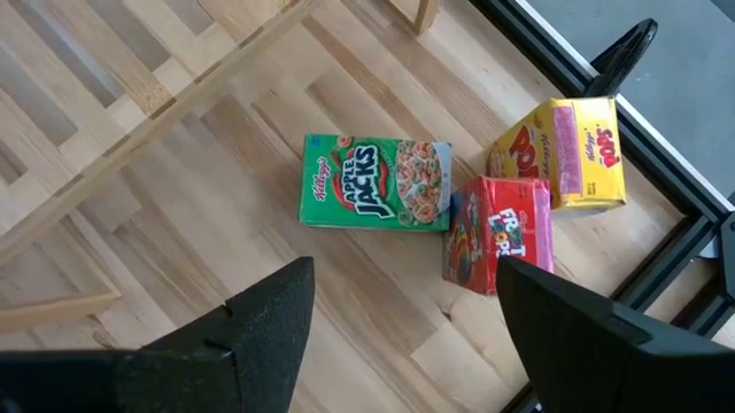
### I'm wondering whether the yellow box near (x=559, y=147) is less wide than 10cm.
Yes.

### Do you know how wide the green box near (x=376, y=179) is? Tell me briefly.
Maybe 7.3cm.

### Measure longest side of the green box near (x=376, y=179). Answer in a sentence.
I'd put the green box near (x=376, y=179) at 12.0cm.

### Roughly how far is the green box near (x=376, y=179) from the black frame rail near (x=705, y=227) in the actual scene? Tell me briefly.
Close to 30.0cm.

